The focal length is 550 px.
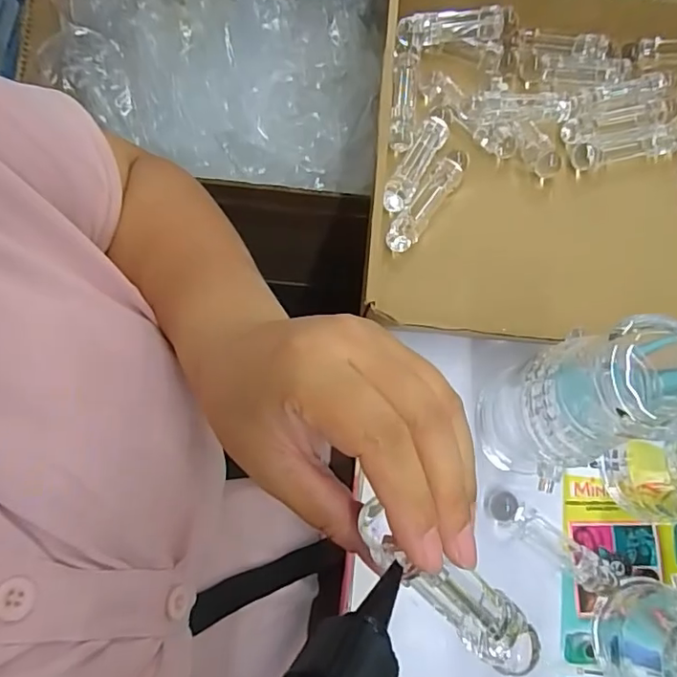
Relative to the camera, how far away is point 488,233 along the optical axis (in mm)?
451

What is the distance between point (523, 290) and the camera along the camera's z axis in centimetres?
45.9

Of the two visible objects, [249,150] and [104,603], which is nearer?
[104,603]

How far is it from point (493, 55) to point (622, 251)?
0.632ft

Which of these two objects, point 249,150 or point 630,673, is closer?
point 630,673

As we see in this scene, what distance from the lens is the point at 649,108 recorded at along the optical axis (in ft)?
1.442

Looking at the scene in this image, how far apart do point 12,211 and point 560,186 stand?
1.284ft

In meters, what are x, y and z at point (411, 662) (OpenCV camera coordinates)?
(0.048, 0.214, 0.359)

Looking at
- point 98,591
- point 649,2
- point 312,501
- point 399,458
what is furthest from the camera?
point 649,2

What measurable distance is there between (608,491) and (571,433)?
0.477 feet

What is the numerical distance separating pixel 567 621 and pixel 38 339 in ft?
1.200

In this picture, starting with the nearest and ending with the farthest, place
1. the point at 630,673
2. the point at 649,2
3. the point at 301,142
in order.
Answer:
the point at 630,673 → the point at 649,2 → the point at 301,142

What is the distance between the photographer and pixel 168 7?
0.640m

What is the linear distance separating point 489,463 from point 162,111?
51.6 cm

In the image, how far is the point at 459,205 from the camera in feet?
1.445

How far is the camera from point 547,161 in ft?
1.424

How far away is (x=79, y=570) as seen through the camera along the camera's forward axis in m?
0.228

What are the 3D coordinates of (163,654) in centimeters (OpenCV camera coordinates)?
(-8.1, 14.6, 25.4)

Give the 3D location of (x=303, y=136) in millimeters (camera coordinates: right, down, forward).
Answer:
(-41, -240, 659)

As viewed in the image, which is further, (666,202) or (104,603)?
(666,202)

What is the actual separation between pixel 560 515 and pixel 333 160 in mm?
491

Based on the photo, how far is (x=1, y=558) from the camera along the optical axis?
0.207 metres

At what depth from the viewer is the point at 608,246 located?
0.453m
